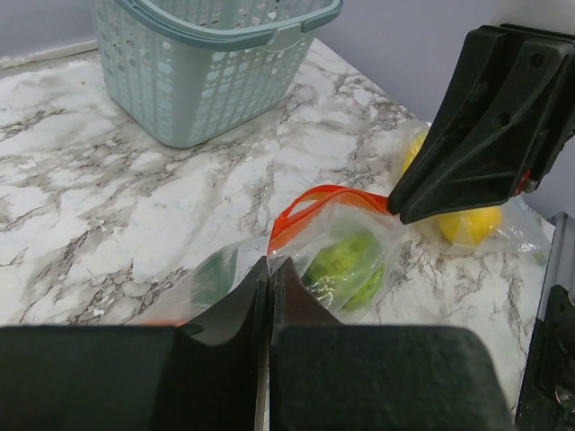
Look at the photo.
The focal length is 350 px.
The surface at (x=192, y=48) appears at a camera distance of 30.9 cm.
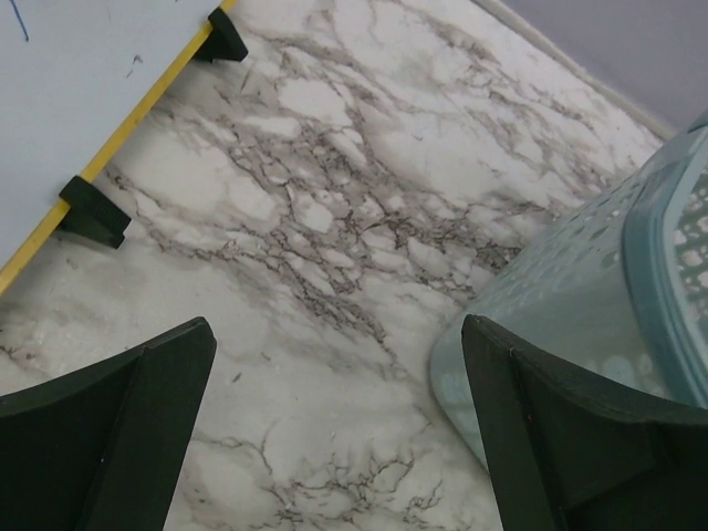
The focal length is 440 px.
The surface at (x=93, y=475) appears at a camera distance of 8.0 cm.
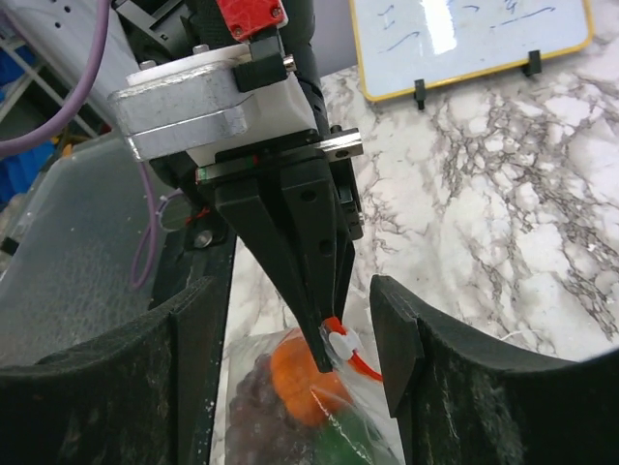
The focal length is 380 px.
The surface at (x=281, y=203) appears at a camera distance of 18.3 cm.
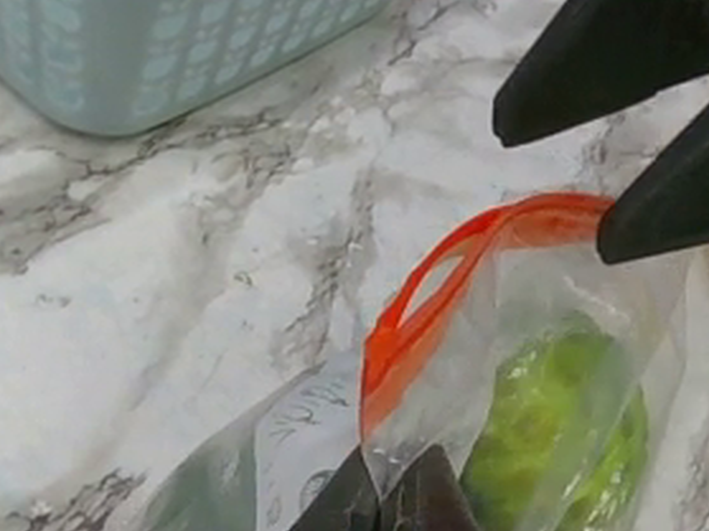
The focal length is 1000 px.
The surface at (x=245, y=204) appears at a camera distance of 46.3 cm.
